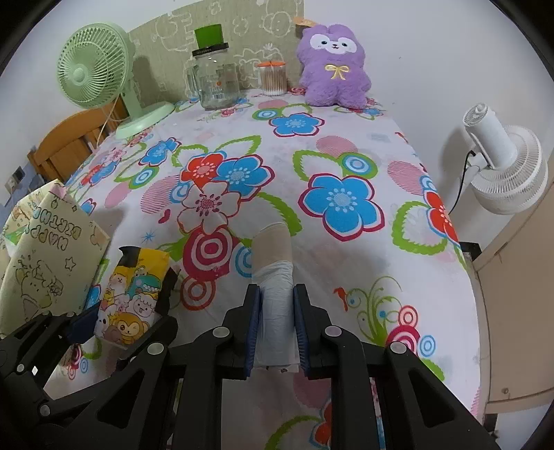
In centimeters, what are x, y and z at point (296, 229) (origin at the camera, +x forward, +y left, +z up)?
(17.7, -1.8, 0.6)

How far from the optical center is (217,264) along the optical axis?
0.164 meters

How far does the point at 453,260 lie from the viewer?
0.144 metres

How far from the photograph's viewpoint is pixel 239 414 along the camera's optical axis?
9.9 centimetres

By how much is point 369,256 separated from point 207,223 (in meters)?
0.143

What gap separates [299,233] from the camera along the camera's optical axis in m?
0.175

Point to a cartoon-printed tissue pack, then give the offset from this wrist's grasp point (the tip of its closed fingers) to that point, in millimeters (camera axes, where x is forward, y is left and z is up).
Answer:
(133, 298), offset (-18, 93, -3)

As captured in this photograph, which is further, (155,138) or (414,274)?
(155,138)

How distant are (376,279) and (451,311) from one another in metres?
0.075

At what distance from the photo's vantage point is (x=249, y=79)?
42.7 centimetres

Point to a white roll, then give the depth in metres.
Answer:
(275,304), 0.114 metres

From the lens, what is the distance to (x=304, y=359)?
71 millimetres

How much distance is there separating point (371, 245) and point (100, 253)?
26.6cm

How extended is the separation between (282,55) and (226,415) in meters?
0.606

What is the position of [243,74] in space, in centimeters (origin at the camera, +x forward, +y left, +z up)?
(41.5, 7.9, 40.5)

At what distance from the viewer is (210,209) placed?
0.654ft

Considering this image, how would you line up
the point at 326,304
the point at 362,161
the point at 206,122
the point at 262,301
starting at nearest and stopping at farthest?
the point at 262,301 → the point at 326,304 → the point at 362,161 → the point at 206,122

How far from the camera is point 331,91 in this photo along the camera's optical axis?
307 mm

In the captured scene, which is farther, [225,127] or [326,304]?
[225,127]

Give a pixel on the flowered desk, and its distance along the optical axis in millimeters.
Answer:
(346, 242), 166 millimeters
